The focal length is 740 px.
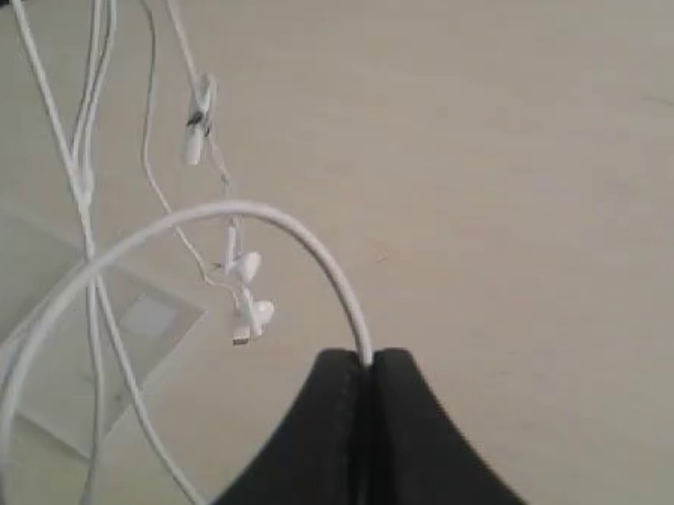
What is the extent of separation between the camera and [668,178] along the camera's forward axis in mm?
502

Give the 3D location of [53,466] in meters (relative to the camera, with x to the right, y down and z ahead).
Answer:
(-0.158, 0.119, 0.433)

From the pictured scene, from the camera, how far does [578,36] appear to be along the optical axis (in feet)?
1.961

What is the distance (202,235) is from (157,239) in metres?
0.032

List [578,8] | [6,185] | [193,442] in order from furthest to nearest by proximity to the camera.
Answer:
[578,8]
[6,185]
[193,442]

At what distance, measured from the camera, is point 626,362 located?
42.8 centimetres

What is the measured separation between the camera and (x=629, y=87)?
1.826ft

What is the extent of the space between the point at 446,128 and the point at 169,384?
26.9 centimetres

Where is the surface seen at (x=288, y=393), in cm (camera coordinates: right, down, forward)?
(-2.8, 8.2, 44.2)

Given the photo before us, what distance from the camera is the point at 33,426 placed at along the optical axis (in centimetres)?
44.9

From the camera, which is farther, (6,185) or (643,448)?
(6,185)

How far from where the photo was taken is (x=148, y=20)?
67.4 cm

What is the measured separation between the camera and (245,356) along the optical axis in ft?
1.507

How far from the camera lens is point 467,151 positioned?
1.765ft

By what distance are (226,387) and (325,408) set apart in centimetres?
36.4

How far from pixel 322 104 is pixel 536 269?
0.220 meters

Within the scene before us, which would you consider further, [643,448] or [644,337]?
[644,337]

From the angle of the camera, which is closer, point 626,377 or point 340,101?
point 626,377

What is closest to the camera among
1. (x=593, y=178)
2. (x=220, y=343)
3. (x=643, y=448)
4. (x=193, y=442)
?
(x=643, y=448)

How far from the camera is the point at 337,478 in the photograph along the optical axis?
8.2 centimetres

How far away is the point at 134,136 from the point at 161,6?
0.168m

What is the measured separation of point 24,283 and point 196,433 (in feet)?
0.560

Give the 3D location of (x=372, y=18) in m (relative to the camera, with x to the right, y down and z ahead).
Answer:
(0.031, -0.206, 0.641)
